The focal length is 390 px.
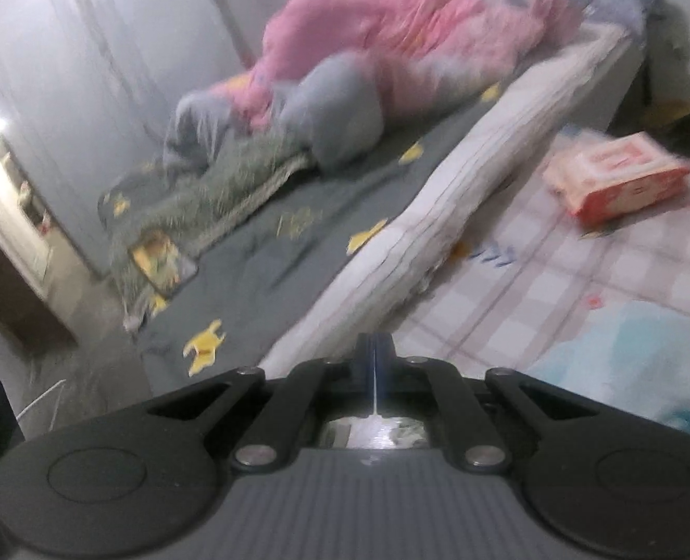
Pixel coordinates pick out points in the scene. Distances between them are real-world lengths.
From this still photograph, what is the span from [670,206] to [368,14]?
95.0cm

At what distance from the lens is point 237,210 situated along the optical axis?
664mm

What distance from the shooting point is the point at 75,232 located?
216.6cm

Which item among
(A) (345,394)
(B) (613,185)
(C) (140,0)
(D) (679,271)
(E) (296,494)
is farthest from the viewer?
(C) (140,0)

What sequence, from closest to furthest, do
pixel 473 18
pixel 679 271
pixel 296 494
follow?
pixel 296 494 → pixel 679 271 → pixel 473 18

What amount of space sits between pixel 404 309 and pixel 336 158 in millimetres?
371

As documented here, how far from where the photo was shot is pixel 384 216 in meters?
0.499

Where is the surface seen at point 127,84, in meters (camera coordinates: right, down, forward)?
(-1.504, -1.283, 2.088)

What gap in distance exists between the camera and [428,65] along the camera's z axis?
2.151 feet

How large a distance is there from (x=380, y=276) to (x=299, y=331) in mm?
104

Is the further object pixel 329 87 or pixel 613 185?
pixel 329 87

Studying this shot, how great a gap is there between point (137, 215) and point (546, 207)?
2.479ft

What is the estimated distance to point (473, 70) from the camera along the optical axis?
68.7cm

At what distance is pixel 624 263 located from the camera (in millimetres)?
346

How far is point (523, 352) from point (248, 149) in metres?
0.646

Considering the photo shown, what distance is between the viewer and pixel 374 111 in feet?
2.107

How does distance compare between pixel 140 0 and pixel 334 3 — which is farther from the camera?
pixel 140 0

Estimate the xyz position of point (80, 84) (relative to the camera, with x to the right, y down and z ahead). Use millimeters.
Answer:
(-1761, -1226, 1866)

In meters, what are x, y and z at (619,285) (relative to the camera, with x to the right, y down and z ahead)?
(0.284, 0.011, 0.332)

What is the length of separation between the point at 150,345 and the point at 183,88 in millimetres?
2490

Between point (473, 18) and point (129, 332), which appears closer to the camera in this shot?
point (129, 332)

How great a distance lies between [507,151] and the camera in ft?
1.613

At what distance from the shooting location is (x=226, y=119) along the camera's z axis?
0.927m
